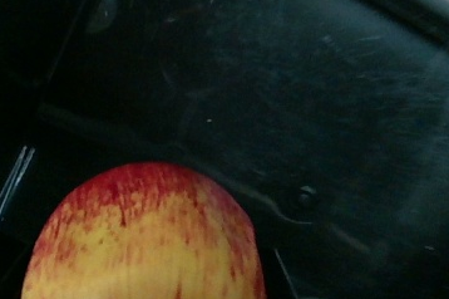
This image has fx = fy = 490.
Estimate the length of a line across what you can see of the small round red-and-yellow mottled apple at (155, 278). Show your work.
True size ≈ 5.9 cm
Edges: (25, 278), (262, 278)
Size in pixels = 262 − 25 = 237 px
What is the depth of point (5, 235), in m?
0.287
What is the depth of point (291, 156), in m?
0.253
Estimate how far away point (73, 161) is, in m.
0.268
